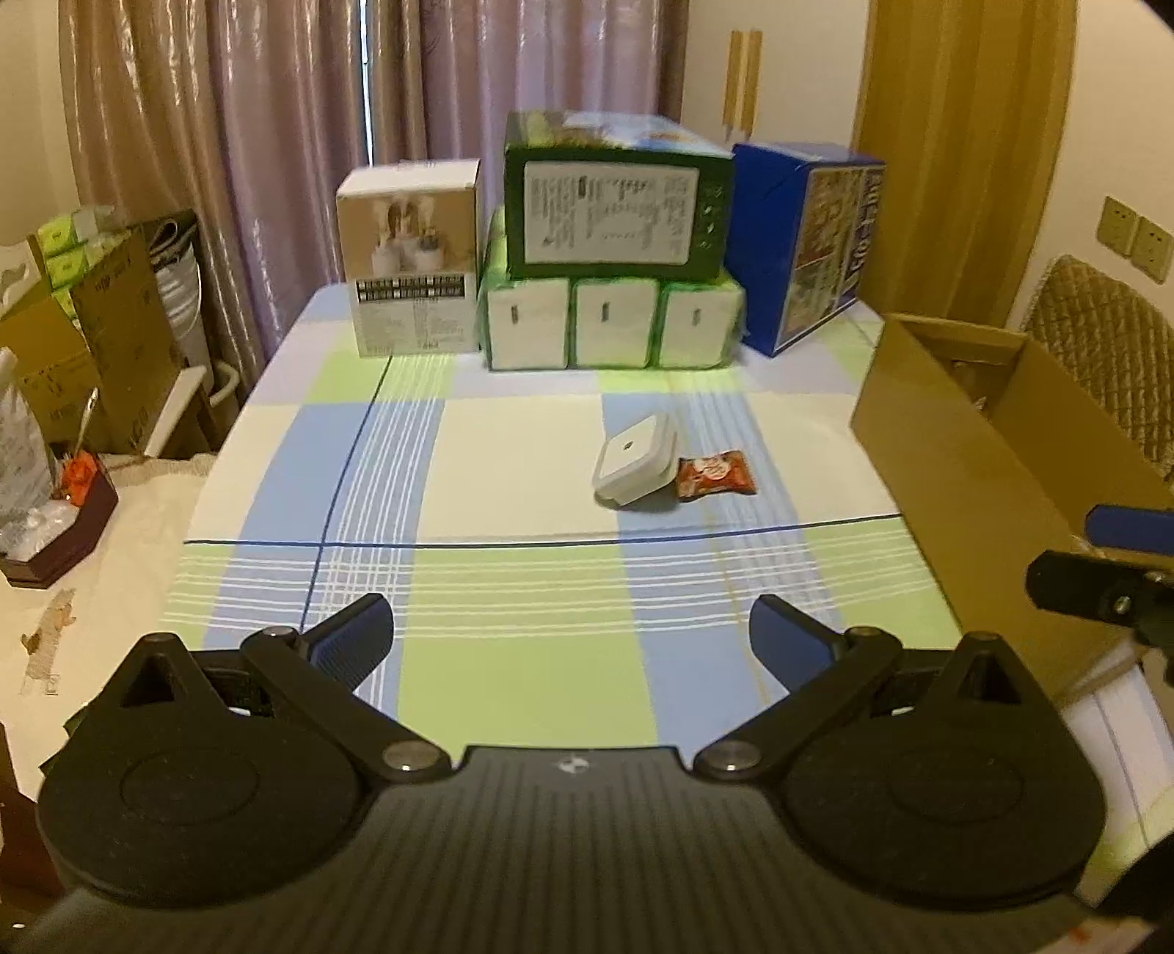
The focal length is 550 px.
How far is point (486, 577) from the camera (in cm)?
36.2
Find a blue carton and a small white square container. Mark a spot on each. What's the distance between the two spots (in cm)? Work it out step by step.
Blue carton: pixel (807, 242), depth ≈ 50.9 cm
Small white square container: pixel (632, 470), depth ≈ 38.4 cm
Difference in the image plane ≈ 31.5 cm
Depth difference = 50.9 − 38.4 = 12.5 cm
Straight-line distance = √(difference in the image plane² + depth difference²) = √(31.5² + 12.5²) = 33.9 cm
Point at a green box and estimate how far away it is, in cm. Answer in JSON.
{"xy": [618, 205], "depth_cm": 44.1}
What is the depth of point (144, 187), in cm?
110.1
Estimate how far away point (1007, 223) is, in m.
0.695
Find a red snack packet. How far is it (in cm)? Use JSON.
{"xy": [715, 476], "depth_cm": 42.0}
